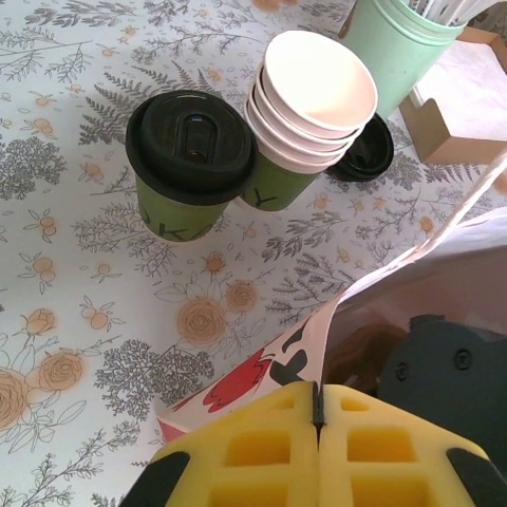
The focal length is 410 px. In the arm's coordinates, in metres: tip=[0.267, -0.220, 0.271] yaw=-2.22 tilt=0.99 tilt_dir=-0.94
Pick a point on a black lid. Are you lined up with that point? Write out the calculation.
Black lid: pixel (368, 157)
Spot straight below the gripper: (180, 446)
Gap right in the image ≈ 0.168 m
Gap up in the image ≈ 0.302 m
Image right, in the arm's axes = (cos(yaw), sin(yaw)) = (cos(-2.22), sin(-2.22)) = (-0.605, -0.797)
Image up, in the arm's axes = (-sin(yaw), cos(yaw)) = (0.797, -0.605)
Move = gap right · image right + gap up · image up = 0.168 · (-0.605, -0.797) + 0.302 · (0.797, -0.605) = (0.139, -0.317) m
Goal = tip + move = (0.267, -0.220) + (0.139, -0.317) = (0.406, -0.537) m
Distance to move = √(0.139² + (-0.317)²) = 0.346 m
Lined up (within 0.02 m)? 0.346 ≥ 0.02, so no
